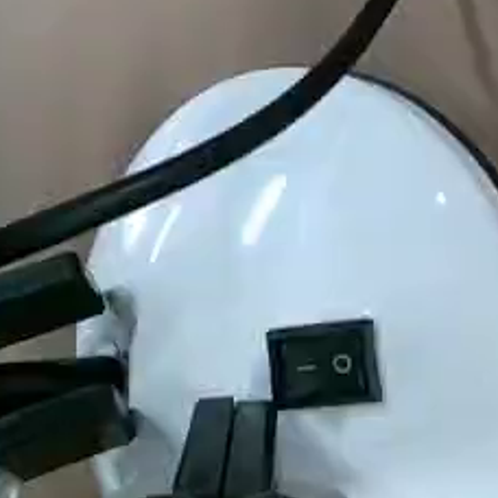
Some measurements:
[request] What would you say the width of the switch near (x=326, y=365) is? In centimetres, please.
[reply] approximately 1.7 centimetres
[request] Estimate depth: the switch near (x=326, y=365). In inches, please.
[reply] approximately 6.9 inches
